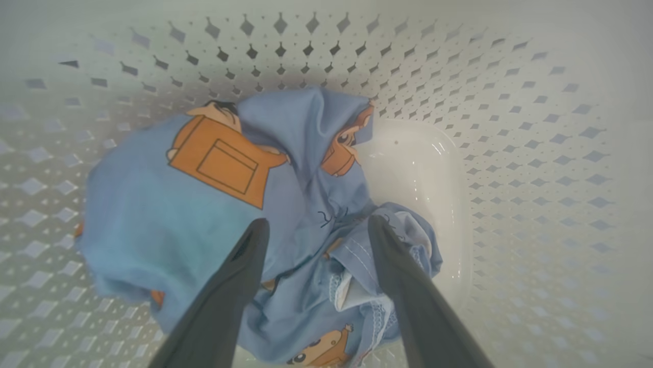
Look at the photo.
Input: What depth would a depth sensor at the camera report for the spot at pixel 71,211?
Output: 11.9 centimetres
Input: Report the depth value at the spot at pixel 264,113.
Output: 12.9 centimetres
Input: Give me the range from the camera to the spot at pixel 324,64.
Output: 12.5 centimetres
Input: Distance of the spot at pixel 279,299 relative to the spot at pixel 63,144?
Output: 13.2 centimetres
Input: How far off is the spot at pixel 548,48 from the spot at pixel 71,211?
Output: 23.8 centimetres
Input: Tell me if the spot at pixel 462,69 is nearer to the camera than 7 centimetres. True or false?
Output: false
